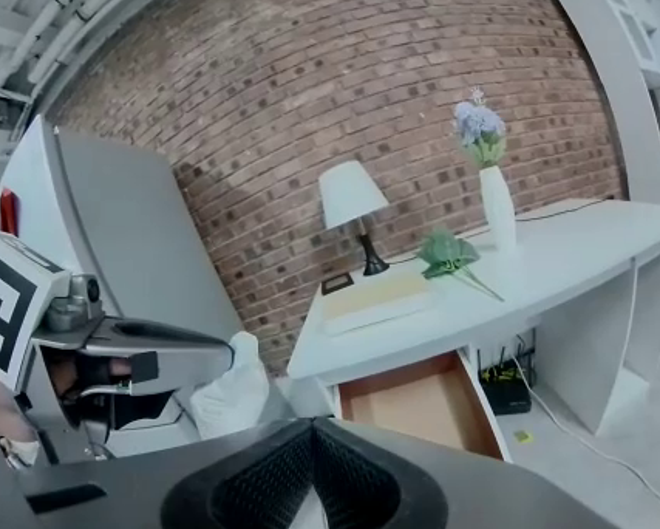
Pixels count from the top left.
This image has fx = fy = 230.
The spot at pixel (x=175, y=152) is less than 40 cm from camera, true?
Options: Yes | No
No
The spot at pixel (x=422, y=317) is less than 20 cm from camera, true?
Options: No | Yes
No
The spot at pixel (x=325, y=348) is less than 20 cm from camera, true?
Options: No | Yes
No
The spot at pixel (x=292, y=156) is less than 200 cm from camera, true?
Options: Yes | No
Yes
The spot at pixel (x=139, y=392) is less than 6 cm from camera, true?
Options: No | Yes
No
